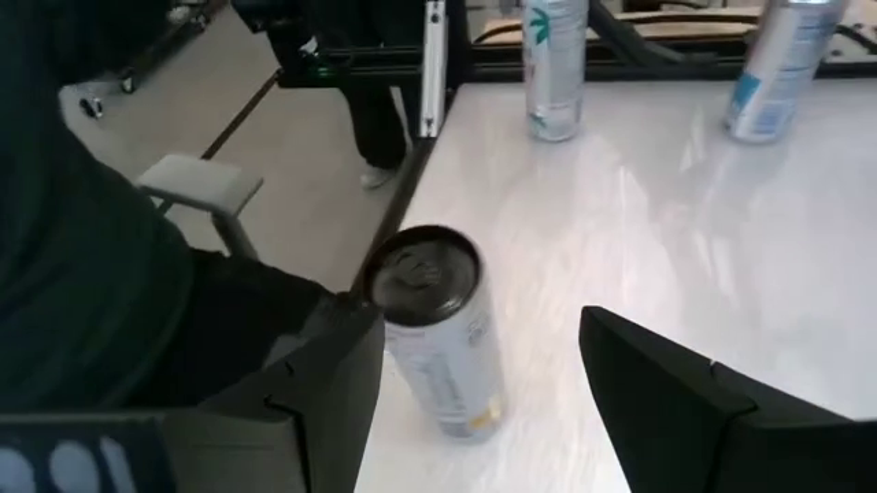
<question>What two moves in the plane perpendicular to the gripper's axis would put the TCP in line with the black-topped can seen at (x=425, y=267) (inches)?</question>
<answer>0.7 inches left, 0.8 inches down</answer>
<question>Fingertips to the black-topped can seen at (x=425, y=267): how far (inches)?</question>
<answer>3.4 inches</answer>
